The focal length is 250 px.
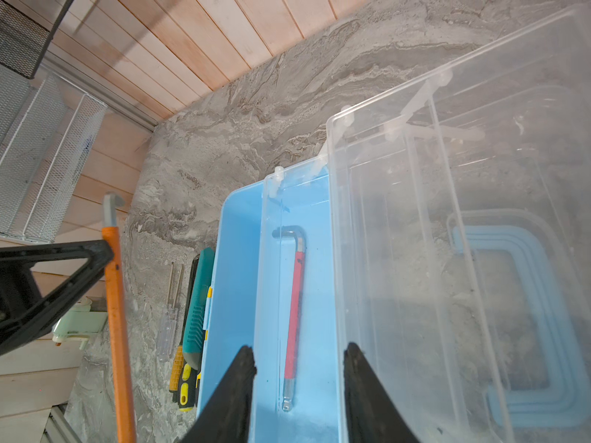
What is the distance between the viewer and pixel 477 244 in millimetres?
210

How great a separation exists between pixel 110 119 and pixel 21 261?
705mm

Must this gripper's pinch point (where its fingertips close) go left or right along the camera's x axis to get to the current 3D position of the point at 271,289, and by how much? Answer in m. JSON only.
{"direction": "left", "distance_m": 0.030}

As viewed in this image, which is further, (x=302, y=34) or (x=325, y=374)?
(x=302, y=34)

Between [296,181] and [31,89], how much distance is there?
705mm

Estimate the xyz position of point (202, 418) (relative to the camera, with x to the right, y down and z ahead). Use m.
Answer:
(-0.023, 0.046, 0.063)

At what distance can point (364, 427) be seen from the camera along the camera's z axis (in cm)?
7.0

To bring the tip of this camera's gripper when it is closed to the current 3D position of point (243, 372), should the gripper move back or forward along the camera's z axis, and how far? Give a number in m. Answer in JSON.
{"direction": "back", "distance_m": 0.018}

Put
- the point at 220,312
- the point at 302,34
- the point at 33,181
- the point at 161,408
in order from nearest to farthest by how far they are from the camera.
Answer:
1. the point at 220,312
2. the point at 161,408
3. the point at 302,34
4. the point at 33,181

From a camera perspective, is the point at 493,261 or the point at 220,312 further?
the point at 220,312

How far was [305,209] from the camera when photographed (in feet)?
1.05

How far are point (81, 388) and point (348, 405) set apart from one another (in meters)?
0.71

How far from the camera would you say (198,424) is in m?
0.06

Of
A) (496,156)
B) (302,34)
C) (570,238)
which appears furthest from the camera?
(302,34)

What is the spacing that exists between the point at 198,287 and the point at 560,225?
1.297 feet

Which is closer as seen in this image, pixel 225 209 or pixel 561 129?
pixel 561 129

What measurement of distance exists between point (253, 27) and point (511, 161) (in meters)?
0.48

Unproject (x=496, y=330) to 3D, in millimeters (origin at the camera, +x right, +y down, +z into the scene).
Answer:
(152, 77, 188)

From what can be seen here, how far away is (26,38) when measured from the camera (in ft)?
1.54

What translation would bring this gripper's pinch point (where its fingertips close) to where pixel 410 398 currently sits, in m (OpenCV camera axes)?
(0.097, 0.088, 0.111)

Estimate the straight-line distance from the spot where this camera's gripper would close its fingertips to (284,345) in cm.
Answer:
20.3

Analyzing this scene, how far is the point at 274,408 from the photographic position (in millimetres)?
266

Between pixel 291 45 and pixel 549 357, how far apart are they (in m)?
0.53

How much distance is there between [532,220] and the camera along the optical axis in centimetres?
19.4

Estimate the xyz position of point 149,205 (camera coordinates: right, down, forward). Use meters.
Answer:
(-0.356, -0.038, 0.603)

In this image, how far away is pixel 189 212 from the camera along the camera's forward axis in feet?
1.60

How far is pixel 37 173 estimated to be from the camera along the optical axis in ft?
1.83
